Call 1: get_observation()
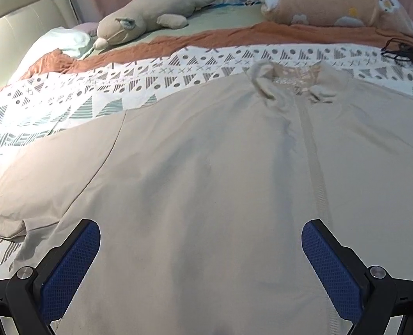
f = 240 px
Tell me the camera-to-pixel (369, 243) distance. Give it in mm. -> About 207 mm from the camera.
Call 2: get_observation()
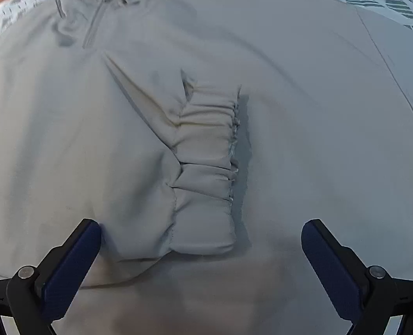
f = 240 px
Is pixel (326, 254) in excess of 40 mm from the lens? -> yep
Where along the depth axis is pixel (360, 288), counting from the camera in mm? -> 61 mm from the camera.
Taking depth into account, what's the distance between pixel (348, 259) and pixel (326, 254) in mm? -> Around 11 mm, point to point.
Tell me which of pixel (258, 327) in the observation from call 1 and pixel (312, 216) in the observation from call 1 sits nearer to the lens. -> Pixel (258, 327) in the observation from call 1 is nearer.
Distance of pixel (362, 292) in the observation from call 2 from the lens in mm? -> Depth: 60 mm.
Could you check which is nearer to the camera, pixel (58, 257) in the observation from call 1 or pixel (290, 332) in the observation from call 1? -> Pixel (58, 257) in the observation from call 1.
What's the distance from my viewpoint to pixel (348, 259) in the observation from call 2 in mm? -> That's 77 mm.
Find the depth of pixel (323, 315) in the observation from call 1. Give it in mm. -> The camera is 173 mm from pixel (323, 315) in the observation from call 1.
